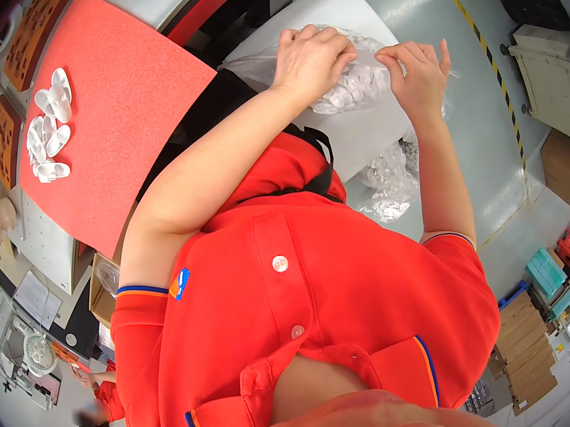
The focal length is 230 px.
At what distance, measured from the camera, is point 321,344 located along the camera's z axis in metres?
0.145

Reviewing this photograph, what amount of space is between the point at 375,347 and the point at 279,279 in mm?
88

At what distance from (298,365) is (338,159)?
25.25 inches

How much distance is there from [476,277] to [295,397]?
0.694 feet

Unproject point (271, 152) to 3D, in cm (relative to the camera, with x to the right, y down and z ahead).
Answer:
(-1.9, -8.1, 30.2)

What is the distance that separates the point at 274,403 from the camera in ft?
0.415

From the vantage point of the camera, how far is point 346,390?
4.97 inches

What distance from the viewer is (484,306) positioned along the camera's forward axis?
144mm

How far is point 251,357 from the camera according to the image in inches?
5.31

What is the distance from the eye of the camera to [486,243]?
1.411 meters

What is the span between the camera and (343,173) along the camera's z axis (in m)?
0.730

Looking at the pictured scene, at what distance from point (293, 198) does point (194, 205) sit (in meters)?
0.109

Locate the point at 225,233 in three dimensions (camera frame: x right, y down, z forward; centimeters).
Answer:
(-4.6, 1.5, 17.6)

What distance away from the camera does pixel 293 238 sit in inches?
6.74

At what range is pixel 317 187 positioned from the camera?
313 millimetres

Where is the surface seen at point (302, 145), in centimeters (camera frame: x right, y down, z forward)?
(2.7, -10.8, 35.5)
